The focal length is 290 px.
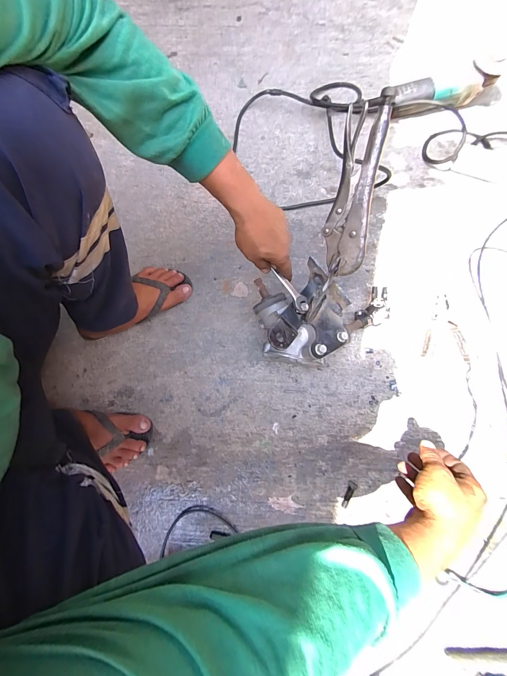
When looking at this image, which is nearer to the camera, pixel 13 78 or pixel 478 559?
pixel 13 78

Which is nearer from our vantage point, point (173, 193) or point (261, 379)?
point (261, 379)

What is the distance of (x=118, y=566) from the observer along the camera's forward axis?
0.748 ft

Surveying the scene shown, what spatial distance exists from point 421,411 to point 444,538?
1.072 ft

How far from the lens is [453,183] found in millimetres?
697

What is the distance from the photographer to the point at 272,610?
0.212 m

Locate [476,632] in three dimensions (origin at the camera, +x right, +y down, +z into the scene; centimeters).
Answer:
(37.0, 49.2, 54.0)

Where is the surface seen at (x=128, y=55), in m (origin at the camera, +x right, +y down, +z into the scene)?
(-0.111, -0.250, 0.234)

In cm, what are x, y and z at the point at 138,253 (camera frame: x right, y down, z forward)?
(-26.6, -19.6, 63.5)

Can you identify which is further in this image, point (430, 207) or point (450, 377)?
point (430, 207)

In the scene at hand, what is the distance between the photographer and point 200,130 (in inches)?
11.44

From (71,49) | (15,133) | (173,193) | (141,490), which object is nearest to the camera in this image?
(15,133)

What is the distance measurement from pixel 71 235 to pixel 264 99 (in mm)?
719

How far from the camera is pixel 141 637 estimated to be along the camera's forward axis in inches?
6.81

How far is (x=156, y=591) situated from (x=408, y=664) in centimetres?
58.8

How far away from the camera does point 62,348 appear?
0.587 metres

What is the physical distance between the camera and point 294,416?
0.581 m

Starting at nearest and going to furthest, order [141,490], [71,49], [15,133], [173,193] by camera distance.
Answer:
[15,133] < [71,49] < [141,490] < [173,193]

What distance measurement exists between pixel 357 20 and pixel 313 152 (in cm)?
47.9

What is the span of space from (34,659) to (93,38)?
41.4 centimetres

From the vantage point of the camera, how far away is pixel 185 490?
55.5cm

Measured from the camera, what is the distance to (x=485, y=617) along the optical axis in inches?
21.40

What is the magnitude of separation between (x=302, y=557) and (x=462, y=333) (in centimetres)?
54.8
